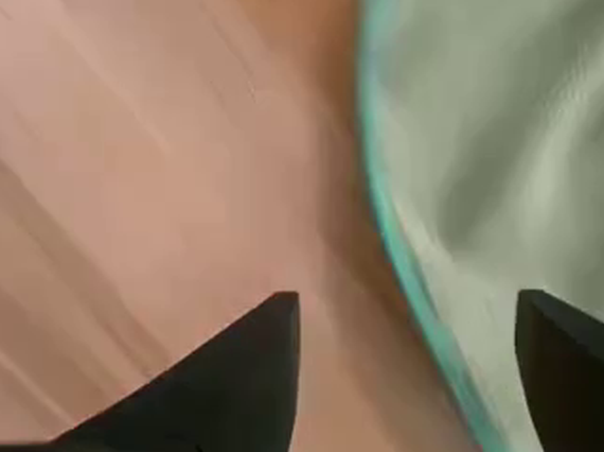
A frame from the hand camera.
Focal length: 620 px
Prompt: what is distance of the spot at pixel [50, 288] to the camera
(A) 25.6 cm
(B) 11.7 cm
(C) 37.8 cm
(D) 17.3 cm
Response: D

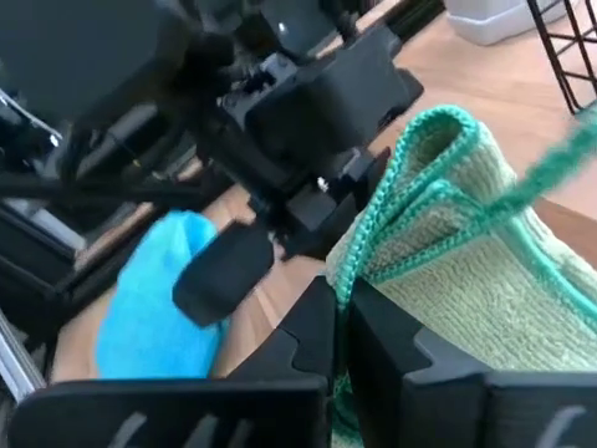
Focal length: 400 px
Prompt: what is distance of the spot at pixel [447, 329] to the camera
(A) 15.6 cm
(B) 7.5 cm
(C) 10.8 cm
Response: C

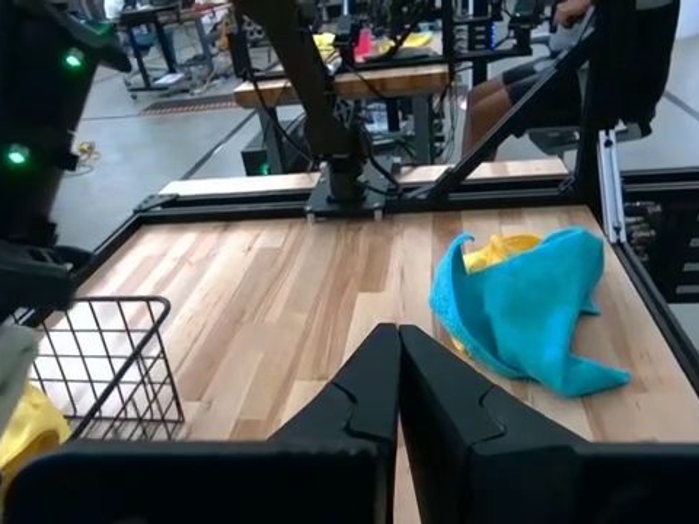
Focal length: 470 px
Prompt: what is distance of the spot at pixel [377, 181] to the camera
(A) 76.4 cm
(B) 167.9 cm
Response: A

